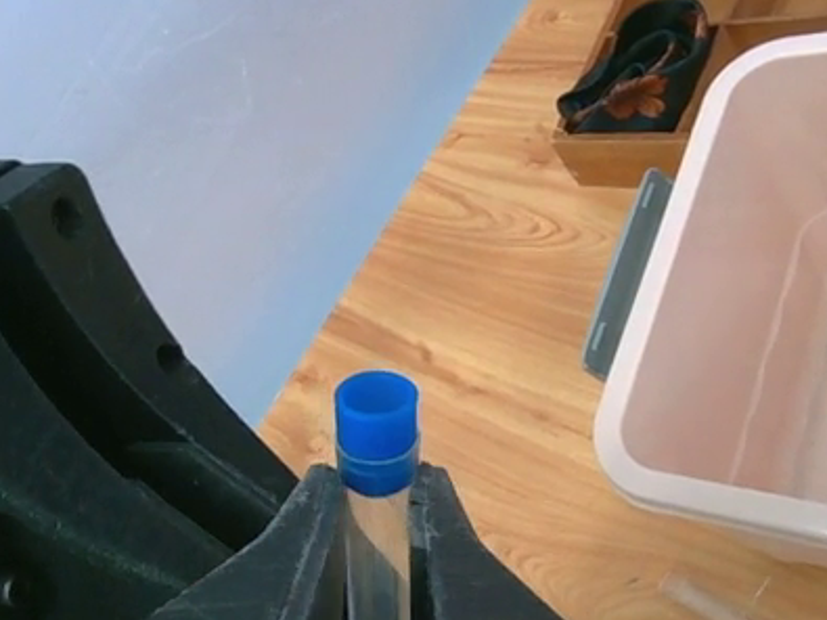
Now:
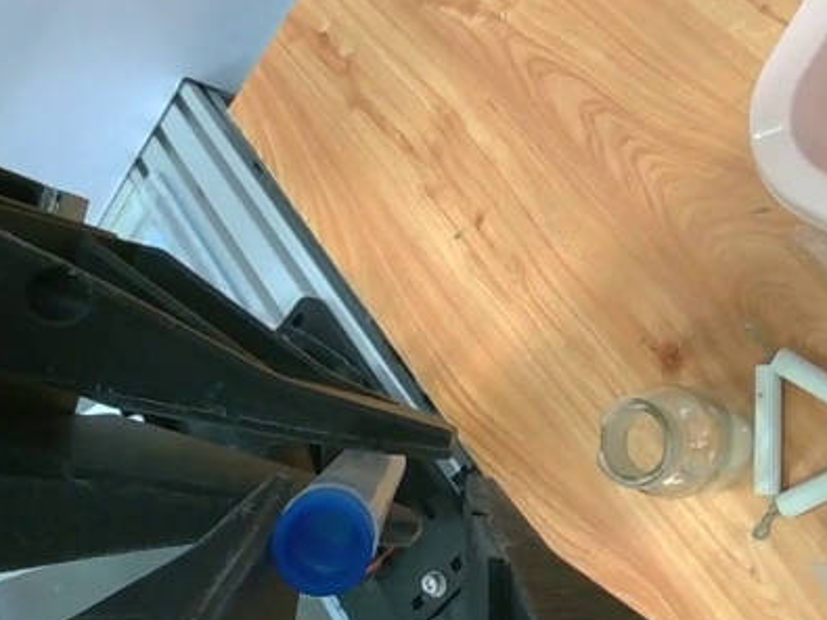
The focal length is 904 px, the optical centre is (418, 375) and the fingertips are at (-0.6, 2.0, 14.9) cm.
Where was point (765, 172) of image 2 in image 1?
[619, 489]
